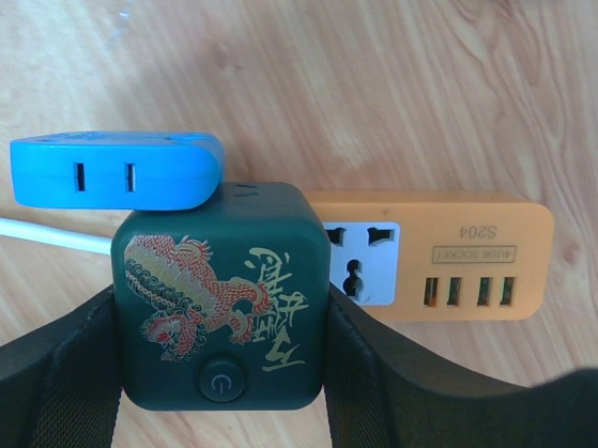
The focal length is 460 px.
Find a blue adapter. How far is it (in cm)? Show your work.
Location: (78, 169)
Edges: (12, 171), (223, 171)
Span in the image = 223 - 12 = 211 px
Actual span ~ 5.5 cm
Depth = focal length * actual span / span in the image = 460 * 5.5 / 211 = 12.0 cm
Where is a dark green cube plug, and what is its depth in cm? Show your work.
Location: (219, 265)
Edges: (116, 297), (328, 295)
Span in the image = sqrt((328 - 116)**2 + (297 - 295)**2) = 212 px
Actual span ~ 5.5 cm
Depth = focal length * actual span / span in the image = 460 * 5.5 / 212 = 11.9 cm
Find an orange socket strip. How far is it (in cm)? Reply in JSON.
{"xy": [441, 253], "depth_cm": 17.4}
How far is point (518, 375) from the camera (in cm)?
22.6
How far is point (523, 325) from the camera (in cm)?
22.0
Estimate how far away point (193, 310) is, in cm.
11.9
